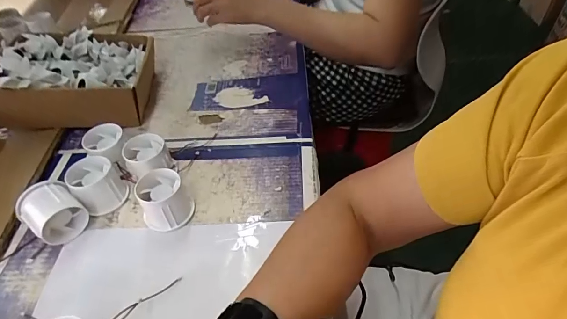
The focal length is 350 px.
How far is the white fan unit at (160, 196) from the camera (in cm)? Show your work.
Edge pixels: (153, 169), (175, 229)
Actual span ≈ 7.3 cm
Apparent span = √((175 − 153)² + (229 − 169)²) = 64 px
Depth = focal length × actual span ÷ apparent span = 350 × 7.3 ÷ 64 = 39.9 cm
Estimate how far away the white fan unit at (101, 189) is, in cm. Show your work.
Edge pixels: (78, 160), (116, 209)
Actual span ≈ 7.5 cm
Apparent span = √((116 − 78)² + (209 − 160)²) = 62 px
Depth = focal length × actual span ÷ apparent span = 350 × 7.5 ÷ 62 = 42.3 cm
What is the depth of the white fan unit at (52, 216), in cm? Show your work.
Edge pixels: (29, 187), (73, 239)
Actual span ≈ 7.7 cm
Apparent span = √((73 − 29)² + (239 − 187)²) = 68 px
Depth = focal length × actual span ÷ apparent span = 350 × 7.7 ÷ 68 = 39.6 cm
